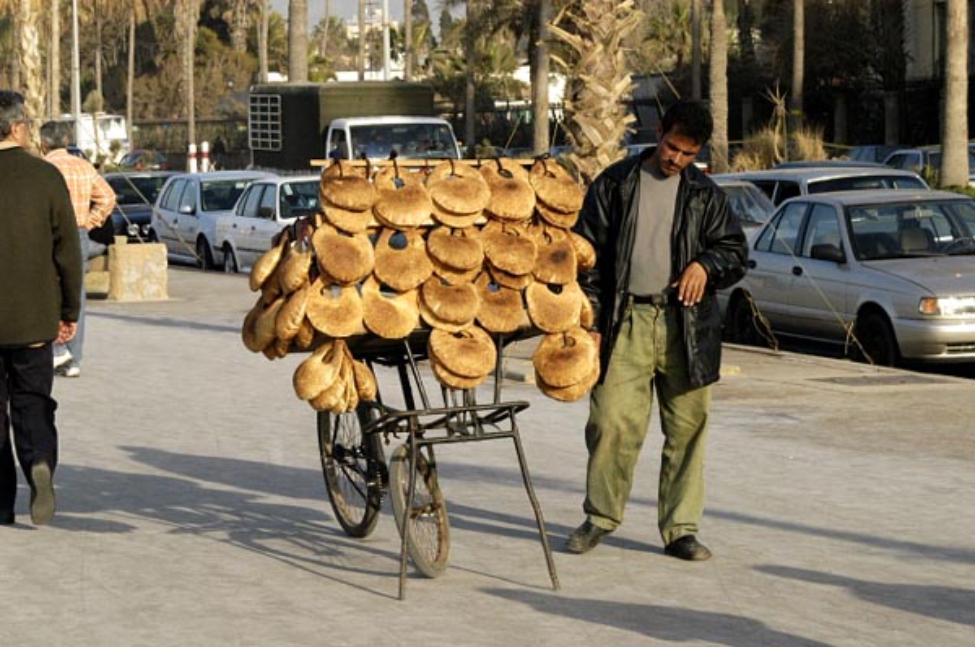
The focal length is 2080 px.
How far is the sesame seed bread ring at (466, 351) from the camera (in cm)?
803.9
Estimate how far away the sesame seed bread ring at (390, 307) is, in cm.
795.7
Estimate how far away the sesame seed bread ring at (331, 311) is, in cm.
788.7
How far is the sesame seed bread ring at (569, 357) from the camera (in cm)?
829.7
